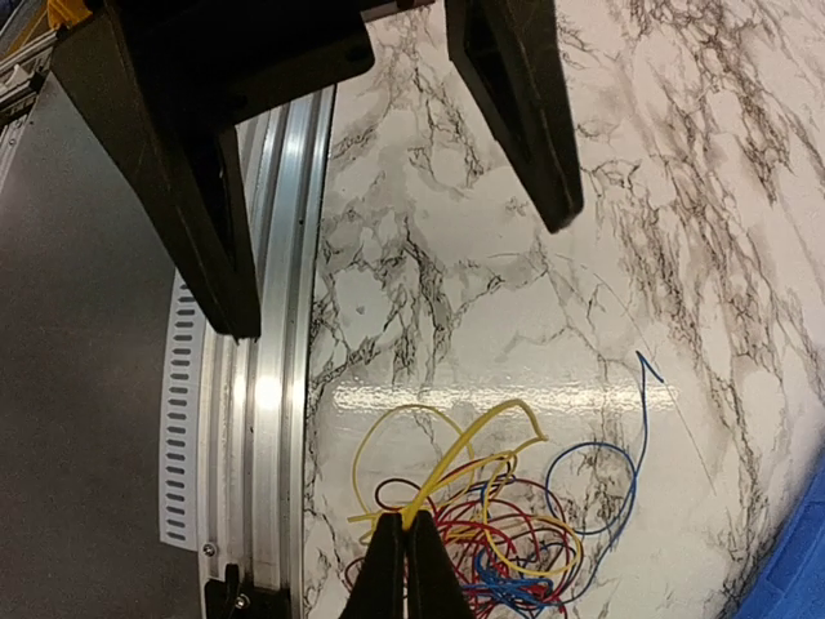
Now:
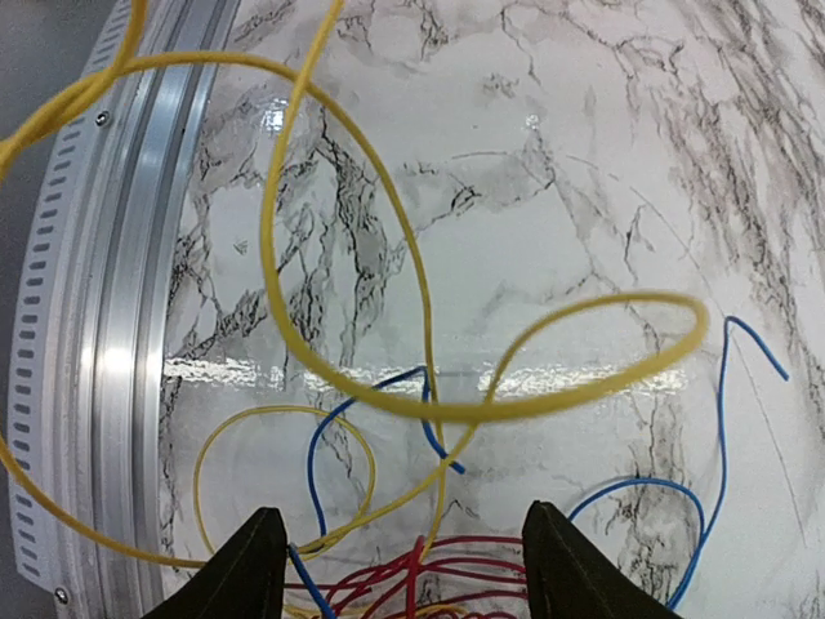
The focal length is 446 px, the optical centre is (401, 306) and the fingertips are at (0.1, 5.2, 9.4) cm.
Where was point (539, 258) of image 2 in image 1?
[537, 318]
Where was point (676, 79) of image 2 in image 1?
[630, 193]
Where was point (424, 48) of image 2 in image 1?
[468, 177]
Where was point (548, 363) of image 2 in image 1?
[542, 376]
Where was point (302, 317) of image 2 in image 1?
[402, 353]
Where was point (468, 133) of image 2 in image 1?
[497, 240]
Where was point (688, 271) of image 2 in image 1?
[626, 322]
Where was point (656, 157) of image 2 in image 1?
[611, 252]
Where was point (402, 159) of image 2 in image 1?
[458, 257]
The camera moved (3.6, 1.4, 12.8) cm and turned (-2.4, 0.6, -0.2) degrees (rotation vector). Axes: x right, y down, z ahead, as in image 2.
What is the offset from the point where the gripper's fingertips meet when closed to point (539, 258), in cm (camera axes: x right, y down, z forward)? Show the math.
In image 1: (537, 318)
Lens distortion: small
Corrected for the turn = (537, 318) rotated by (2.4, -0.6, 0.2) degrees = (532, 300)
Parallax in y = 300 - 258 = 42 px
Pixels from centre = 300 - 306 = -6 px
Depth = (focal length · move down - pixels from centre · move ahead) / parallax = (446 · 1.4 - (-6) · 12.8) / 42 = (624.4 - (-76.8)) / 42 = 701.2 / 42 = 16.7 cm
Right of the camera ≈ 5.4 cm
Down from the camera ≈ -1.9 cm
Offset = (right, down, depth) - fingertips = (5.4, -1.9, 16.7) - (0.1, 5.2, 9.4) = (5.3, -7.1, 7.3) cm
Would closing now pinch that exact spot? no
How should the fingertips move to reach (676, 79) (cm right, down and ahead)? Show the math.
In image 1: (630, 193)
Lens distortion: too large to triangulate
Estimated depth ≈ 17.2 cm
Right of the camera ≈ 13.6 cm
Down from the camera ≈ -11.3 cm
Offset = (right, down, depth) - fingertips = (13.6, -11.3, 17.2) - (0.1, 5.2, 9.4) = (13.5, -16.5, 7.8) cm
Would closing now pinch that exact spot? no
